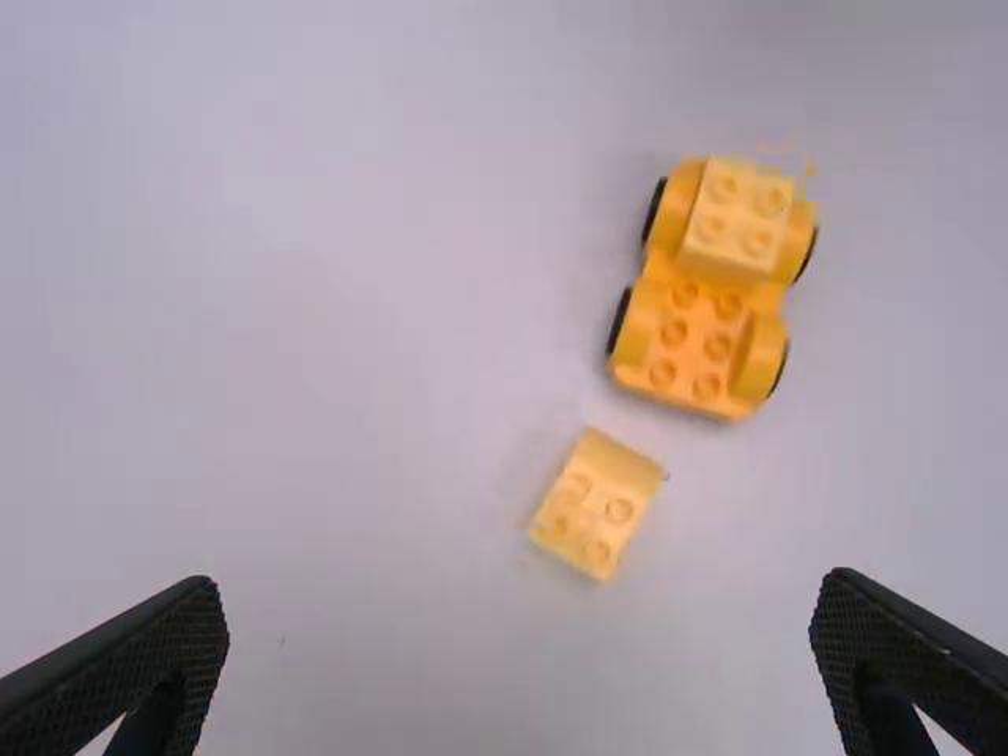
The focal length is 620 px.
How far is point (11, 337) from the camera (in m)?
0.25
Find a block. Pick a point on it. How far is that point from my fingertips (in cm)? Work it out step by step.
Where the fingertips would meet: at (520, 607), depth ~ 9.5 cm
Block: at (589, 515), depth ~ 20.6 cm
Ahead = object depth - fingertip depth = 20.6 - 9.5 = 11.1 cm
Right of the fingertips ~ 2.4 cm
Down from the fingertips ~ 1.0 cm
Straight-line distance = sqrt(ahead**2 + right**2 + down**2) = sqrt(11.1**2 + 2.4**2 + 1.0**2) = 11.4 cm
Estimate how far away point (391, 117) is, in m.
0.27
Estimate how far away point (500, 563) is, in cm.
22.3
